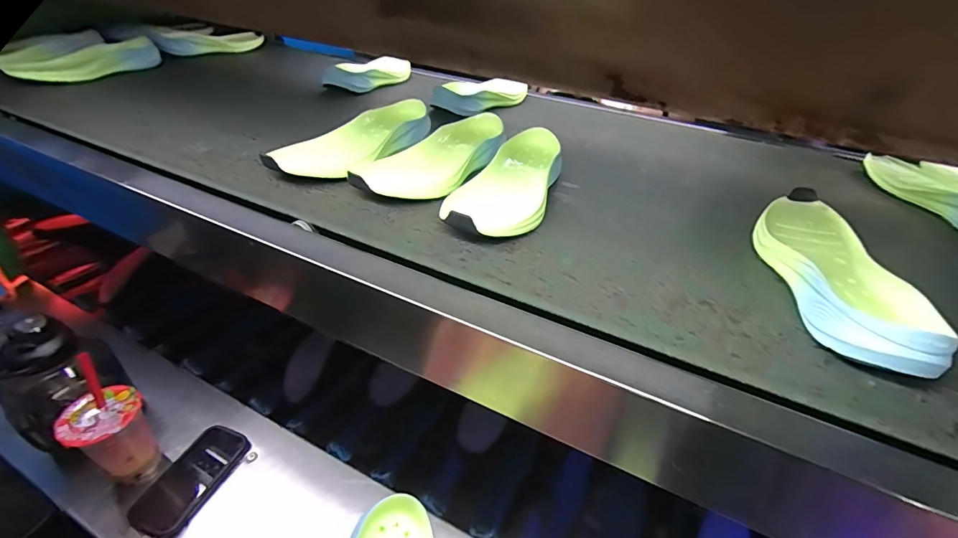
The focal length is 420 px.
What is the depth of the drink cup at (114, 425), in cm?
58.7
